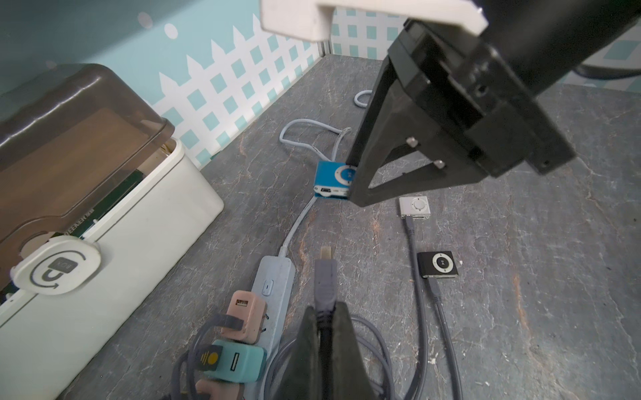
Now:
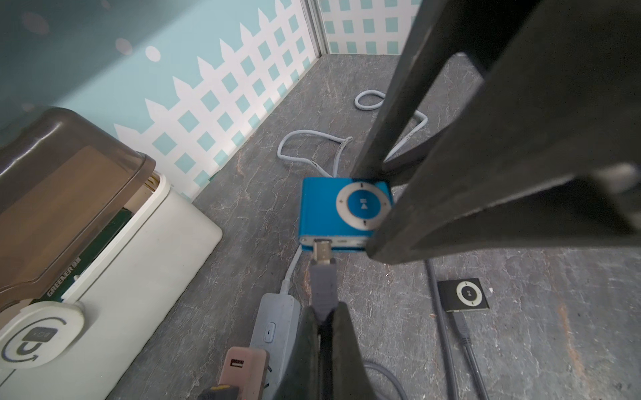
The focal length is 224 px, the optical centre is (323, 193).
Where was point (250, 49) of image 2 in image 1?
[260, 39]
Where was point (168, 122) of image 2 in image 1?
[177, 98]
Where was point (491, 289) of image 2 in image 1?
[461, 261]
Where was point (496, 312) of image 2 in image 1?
[463, 279]
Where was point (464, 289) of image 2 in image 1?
[438, 259]
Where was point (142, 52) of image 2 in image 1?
[161, 27]
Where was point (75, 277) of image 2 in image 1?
[95, 220]
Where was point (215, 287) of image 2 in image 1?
[214, 252]
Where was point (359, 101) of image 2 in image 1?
[358, 99]
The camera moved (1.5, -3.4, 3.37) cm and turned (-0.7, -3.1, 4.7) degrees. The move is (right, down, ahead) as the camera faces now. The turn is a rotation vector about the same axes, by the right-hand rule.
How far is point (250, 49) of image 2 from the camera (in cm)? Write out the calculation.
In image 1: (260, 39)
Lens distortion: small, but non-square pixels can throw off triangulation
Estimated depth ≈ 50.4 cm
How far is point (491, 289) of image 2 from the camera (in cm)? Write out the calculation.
In image 1: (461, 261)
Lens distortion: small
Without the rotation = (461, 261) rotated by (0.7, 3.1, -4.7) degrees = (483, 248)
Shift in y = 248 − 289 = -41 px
Pixels from centre = 248 − 193 = 55 px
Depth = (focal length × move down − pixels from centre × move ahead) ÷ shift = (224 × (-3.4) − 55 × 3.37) ÷ (-41) = (-761.6 − 185.35) ÷ (-41) = -946.95 ÷ (-41) = 23.1 cm
